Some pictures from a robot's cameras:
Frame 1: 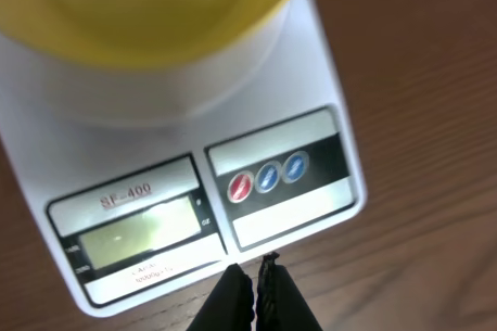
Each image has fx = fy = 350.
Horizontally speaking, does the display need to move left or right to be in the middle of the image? Right.
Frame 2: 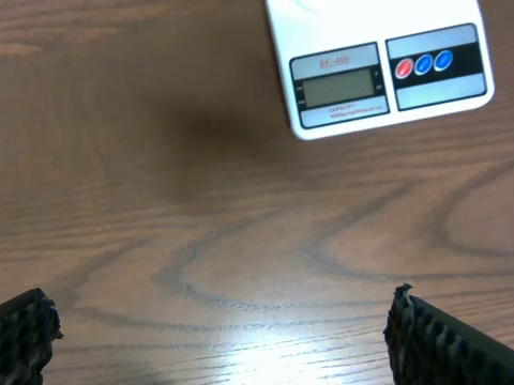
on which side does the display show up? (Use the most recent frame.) Right.
